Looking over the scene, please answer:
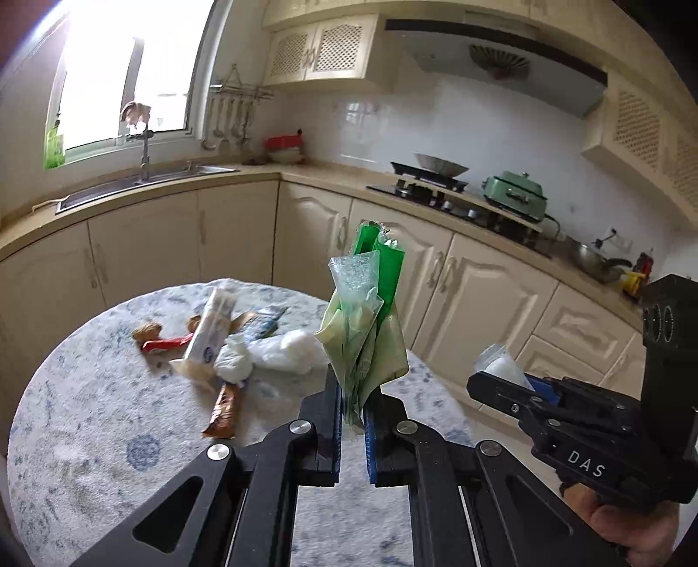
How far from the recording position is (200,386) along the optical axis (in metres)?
0.241

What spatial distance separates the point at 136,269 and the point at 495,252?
3.942 ft

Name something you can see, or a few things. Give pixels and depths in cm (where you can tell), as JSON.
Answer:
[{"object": "round blue-speckled table", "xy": [87, 419]}, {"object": "crumpled green carton", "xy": [367, 323], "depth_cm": 8.6}]

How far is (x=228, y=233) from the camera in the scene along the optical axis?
101.5 cm

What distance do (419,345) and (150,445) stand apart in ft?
3.481

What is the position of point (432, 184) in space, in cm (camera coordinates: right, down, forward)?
(30.9, -43.3, 93.3)

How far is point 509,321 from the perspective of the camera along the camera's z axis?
877mm

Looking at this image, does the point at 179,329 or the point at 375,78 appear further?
the point at 375,78

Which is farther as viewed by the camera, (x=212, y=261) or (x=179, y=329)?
(x=212, y=261)

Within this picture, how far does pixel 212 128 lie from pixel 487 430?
2033mm

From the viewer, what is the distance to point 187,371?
0.708 feet

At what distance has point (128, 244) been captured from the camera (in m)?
0.636

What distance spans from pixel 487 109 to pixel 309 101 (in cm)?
107.0

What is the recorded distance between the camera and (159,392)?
218 mm

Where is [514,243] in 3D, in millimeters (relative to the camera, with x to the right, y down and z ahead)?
(548, -188, 786)

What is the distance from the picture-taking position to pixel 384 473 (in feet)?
0.204

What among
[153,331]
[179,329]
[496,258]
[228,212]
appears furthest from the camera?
[228,212]

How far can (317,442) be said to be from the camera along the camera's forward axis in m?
0.072
